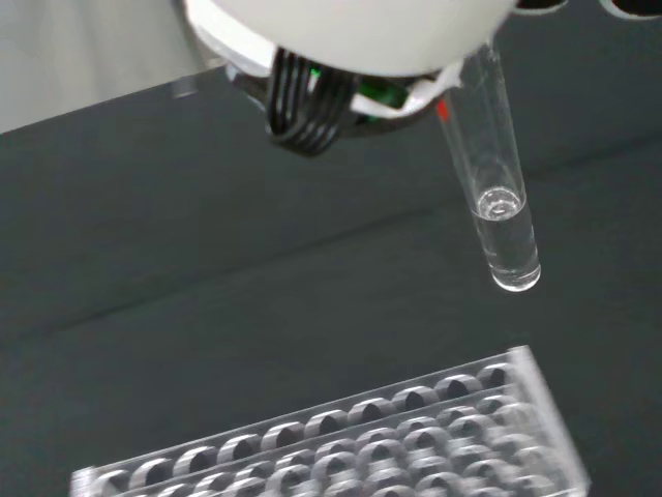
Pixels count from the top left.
* **pixel column 60, row 153 distance from the rack at column 413, row 436:** 50.5cm.
* **larger camera distance pixel column 81, row 270 or pixel column 413, row 464:** Pixel column 81, row 270.
* **pixel column 133, row 193 depth (from camera):** 62.0cm.
